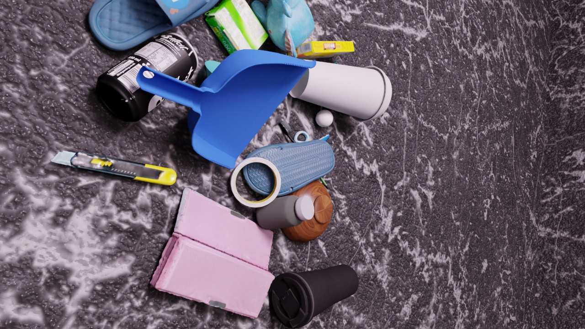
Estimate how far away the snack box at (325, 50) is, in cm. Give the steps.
Edge pixels: (296, 51), (354, 45)
True size across the view ≈ 13.0 cm
Size in the image = sqrt((354 - 296)^2 + (51 - 45)^2) = 58 px
Focal length ≈ 420 px
Distance = focal length * true size / size in the image = 420 * 13.0 / 58 = 94.1 cm
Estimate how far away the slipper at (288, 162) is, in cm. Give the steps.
Edge pixels: (243, 177), (335, 156)
True size across the view ≈ 19.1 cm
Size in the image = sqrt((335 - 243)^2 + (177 - 156)^2) = 94 px
Distance = focal length * true size / size in the image = 420 * 19.1 / 94 = 85.3 cm
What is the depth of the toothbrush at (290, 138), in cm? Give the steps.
Edge pixels: (279, 122), (327, 185)
True size across the view ≈ 17.4 cm
Size in the image = sqrt((327 - 279)^2 + (185 - 122)^2) = 79 px
Distance = focal length * true size / size in the image = 420 * 17.4 / 79 = 92.5 cm
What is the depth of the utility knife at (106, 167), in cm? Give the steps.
Edge pixels: (54, 156), (176, 178)
True size across the view ≈ 18.6 cm
Size in the image = sqrt((176 - 54)^2 + (178 - 156)^2) = 124 px
Distance = focal length * true size / size in the image = 420 * 18.6 / 124 = 63.0 cm
